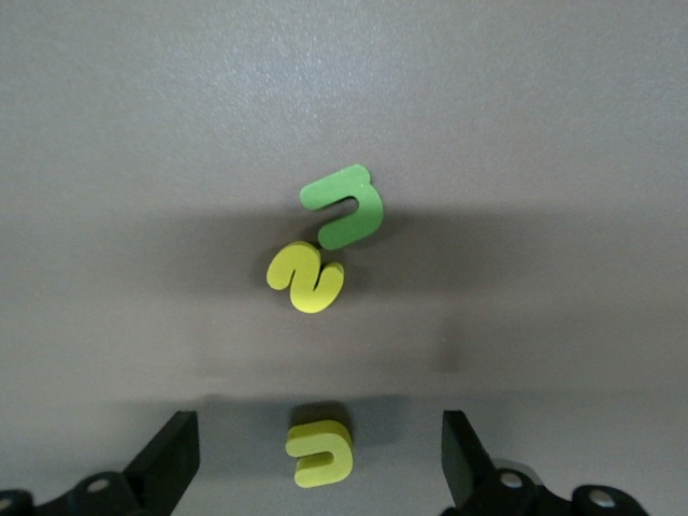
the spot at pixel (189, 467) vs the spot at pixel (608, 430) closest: the spot at pixel (189, 467)
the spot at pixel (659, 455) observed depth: 6.6 inches
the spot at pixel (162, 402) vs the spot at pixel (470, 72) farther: the spot at pixel (162, 402)
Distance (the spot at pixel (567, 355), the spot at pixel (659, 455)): 2.5 inches
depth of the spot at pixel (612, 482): 6.7 inches
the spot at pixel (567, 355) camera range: 6.1 inches
